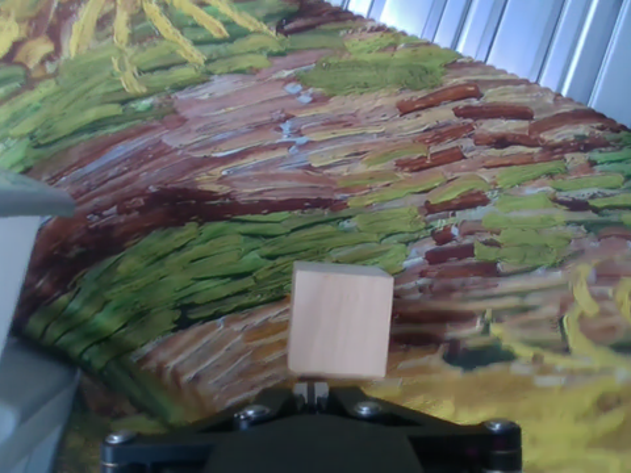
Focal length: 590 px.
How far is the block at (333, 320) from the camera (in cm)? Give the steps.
Actual size ~ 6.0 cm
Endpoints: (291, 317), (389, 324)
Size in the image = sqrt((389 - 291)**2 + (324 - 317)**2) = 98 px
Distance = focal length * actual size / size in the image = 590 * 6.0 / 98 = 36.1 cm
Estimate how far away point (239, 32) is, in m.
0.40
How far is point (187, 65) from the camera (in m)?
0.40
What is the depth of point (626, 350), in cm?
42.6
